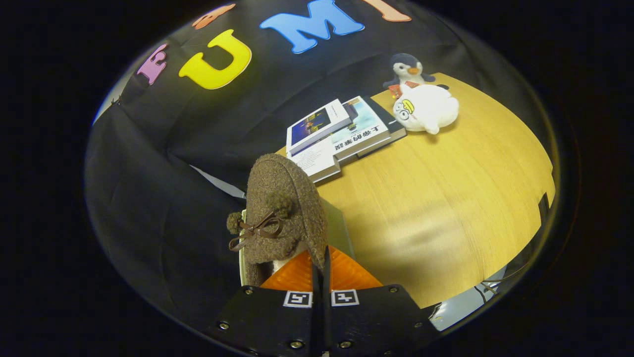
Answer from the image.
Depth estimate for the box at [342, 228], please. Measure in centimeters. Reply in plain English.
From where the picture was taken, the box at [342, 228] is about 35.8 cm away.
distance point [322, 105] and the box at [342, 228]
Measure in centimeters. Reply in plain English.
The direct distance between point [322, 105] and the box at [342, 228] works out to 64.1 cm.
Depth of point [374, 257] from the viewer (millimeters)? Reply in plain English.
In camera coordinates, point [374, 257] has a depth of 318 mm.
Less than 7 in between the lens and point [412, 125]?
no
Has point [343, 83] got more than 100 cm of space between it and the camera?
no
